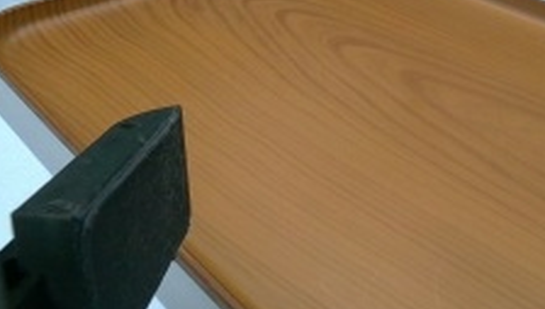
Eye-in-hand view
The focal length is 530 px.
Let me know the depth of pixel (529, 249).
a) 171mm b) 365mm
a) 171mm
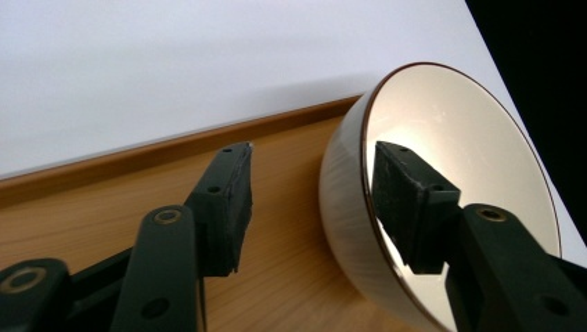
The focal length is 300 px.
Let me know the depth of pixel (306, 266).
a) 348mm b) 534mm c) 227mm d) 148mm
d) 148mm
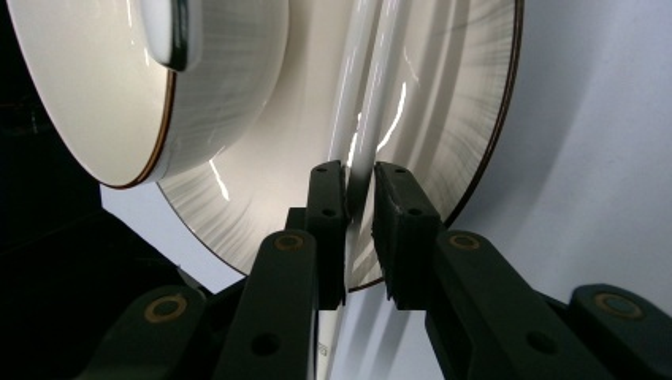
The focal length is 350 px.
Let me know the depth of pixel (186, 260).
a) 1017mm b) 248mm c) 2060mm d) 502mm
b) 248mm
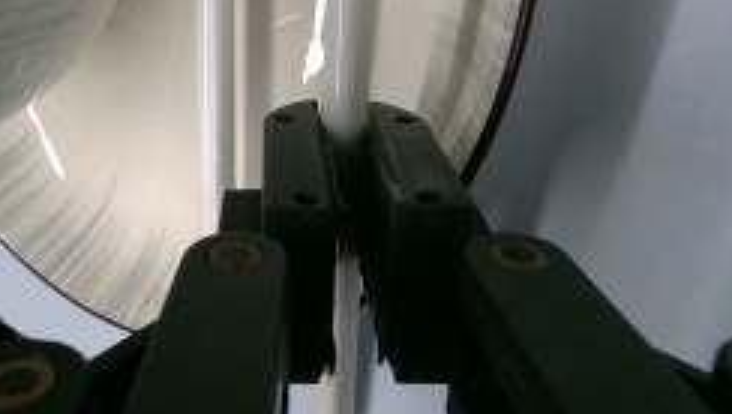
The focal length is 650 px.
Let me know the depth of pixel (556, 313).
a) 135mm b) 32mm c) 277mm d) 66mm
d) 66mm
